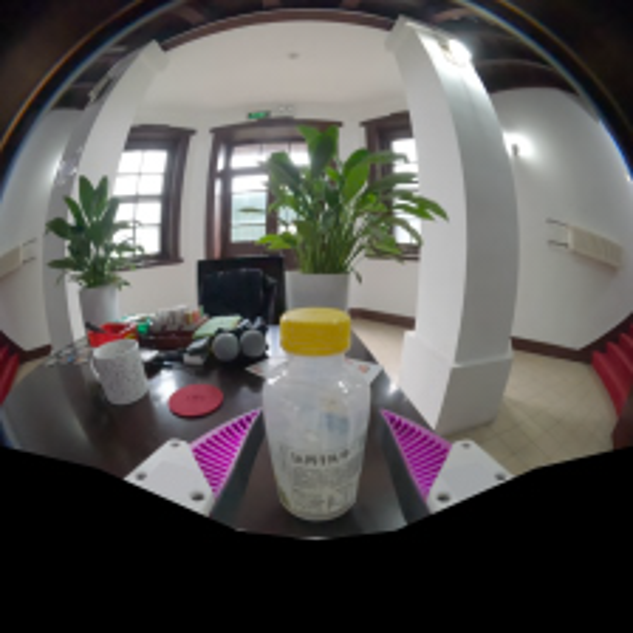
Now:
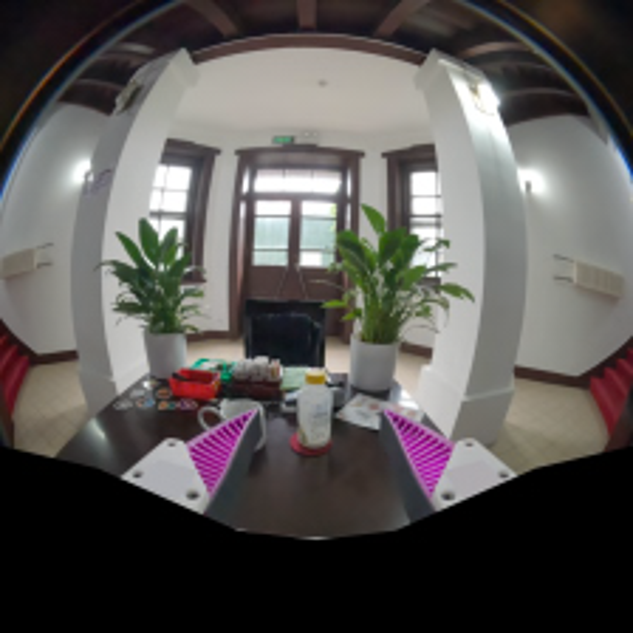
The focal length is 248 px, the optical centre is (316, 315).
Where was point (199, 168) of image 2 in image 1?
[174, 149]
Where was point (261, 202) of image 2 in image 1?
[238, 178]
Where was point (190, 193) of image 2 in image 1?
[166, 175]
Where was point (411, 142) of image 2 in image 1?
[390, 111]
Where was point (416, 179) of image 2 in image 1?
[397, 146]
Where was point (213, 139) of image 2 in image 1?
[188, 121]
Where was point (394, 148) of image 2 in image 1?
[372, 117]
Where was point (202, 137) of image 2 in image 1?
[173, 117]
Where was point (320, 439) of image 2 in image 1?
hidden
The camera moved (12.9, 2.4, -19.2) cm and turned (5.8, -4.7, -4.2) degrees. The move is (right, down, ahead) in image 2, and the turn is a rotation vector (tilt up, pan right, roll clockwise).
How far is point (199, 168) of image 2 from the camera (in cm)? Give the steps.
In image 1: (174, 149)
Lens distortion: too large to triangulate
Estimated depth ≈ 346.2 cm
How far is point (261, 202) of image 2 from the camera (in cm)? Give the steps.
In image 1: (238, 178)
Lens distortion: too large to triangulate
Estimated depth ≈ 435.8 cm
